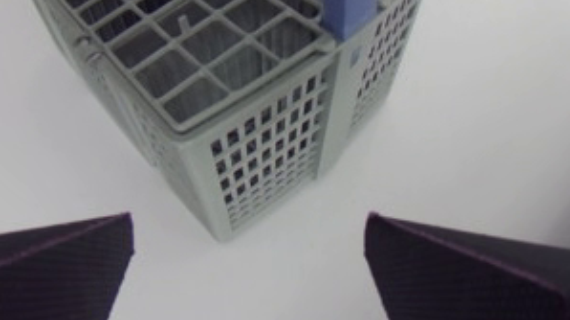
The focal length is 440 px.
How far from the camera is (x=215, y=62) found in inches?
5.30

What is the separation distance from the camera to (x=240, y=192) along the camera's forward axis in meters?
0.19

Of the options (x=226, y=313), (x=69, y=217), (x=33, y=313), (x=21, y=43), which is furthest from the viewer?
(x=21, y=43)

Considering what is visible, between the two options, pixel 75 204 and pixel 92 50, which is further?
pixel 75 204

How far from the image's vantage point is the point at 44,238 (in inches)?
2.64

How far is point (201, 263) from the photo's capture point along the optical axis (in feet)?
0.74

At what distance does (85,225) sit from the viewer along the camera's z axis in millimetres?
82

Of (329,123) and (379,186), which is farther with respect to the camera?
(379,186)

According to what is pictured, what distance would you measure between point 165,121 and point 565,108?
28.8 cm

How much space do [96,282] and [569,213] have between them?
0.27 meters

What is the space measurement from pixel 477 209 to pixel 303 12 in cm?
16.2

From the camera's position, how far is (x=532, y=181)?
0.817 ft

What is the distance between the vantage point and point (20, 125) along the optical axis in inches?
10.38

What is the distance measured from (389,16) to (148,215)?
166 mm

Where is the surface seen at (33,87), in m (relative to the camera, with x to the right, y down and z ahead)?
(-0.184, -0.050, 0.279)

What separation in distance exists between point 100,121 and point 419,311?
24.0 centimetres

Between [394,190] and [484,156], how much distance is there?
67 millimetres

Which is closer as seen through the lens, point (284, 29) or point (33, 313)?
point (33, 313)

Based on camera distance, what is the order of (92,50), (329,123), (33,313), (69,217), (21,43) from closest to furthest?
1. (33,313)
2. (92,50)
3. (329,123)
4. (69,217)
5. (21,43)

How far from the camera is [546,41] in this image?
1.007 feet

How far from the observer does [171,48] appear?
5.39 inches

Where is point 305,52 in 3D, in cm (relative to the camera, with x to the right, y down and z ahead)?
(0.7, -3.4, 13.7)

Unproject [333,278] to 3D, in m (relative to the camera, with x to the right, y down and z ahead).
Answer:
(0.026, 0.063, 0.223)
